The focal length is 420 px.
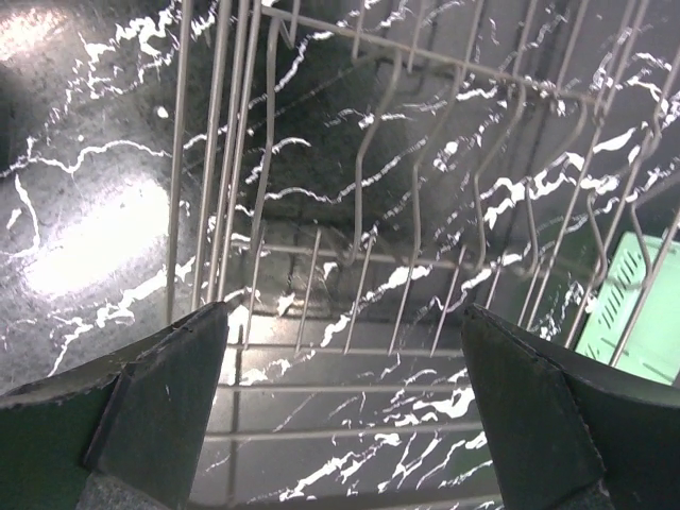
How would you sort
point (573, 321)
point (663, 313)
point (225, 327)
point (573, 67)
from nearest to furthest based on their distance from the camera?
point (225, 327) < point (573, 67) < point (663, 313) < point (573, 321)

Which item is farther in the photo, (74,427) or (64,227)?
(64,227)

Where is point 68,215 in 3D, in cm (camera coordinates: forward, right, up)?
(20.7, -13.9, 2.2)

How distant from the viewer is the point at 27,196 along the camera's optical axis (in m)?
0.20

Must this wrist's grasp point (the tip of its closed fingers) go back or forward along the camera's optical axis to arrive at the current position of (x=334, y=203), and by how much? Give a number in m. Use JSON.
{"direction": "forward", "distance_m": 0.095}

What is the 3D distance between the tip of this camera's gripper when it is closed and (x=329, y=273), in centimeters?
11.0

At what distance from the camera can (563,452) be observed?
3.12 inches

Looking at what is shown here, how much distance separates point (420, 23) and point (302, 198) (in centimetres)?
11.4

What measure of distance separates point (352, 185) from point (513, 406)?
0.547ft

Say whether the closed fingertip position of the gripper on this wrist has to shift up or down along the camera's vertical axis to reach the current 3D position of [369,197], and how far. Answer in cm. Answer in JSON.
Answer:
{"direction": "up", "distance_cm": 5.7}

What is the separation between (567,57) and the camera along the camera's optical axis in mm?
254

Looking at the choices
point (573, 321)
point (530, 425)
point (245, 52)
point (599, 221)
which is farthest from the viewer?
point (573, 321)

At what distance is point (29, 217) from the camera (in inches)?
7.99

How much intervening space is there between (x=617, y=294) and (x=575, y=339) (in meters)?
0.05

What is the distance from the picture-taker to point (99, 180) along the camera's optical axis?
20.6 cm

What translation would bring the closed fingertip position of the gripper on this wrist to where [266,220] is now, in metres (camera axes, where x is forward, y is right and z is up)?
(0.087, -0.043, 0.042)

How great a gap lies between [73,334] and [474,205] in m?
0.25

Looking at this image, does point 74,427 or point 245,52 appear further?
point 245,52

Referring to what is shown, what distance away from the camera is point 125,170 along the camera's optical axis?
208 mm

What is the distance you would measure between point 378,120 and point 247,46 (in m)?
0.08

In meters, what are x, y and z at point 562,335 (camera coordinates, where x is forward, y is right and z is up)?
(0.336, 0.178, -0.062)

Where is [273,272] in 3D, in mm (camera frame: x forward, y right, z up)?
(248, -42, -8)

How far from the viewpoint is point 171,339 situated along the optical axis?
0.350 feet

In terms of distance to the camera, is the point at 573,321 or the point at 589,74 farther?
the point at 573,321

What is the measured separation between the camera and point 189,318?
0.12 metres

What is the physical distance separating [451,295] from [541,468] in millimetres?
206

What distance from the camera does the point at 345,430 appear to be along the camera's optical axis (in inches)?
11.84
